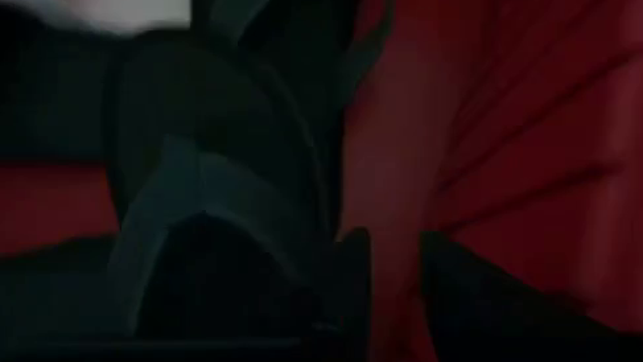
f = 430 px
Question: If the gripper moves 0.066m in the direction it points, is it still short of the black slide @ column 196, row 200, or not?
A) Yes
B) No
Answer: B)

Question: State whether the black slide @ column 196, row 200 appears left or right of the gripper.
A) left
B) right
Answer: A)

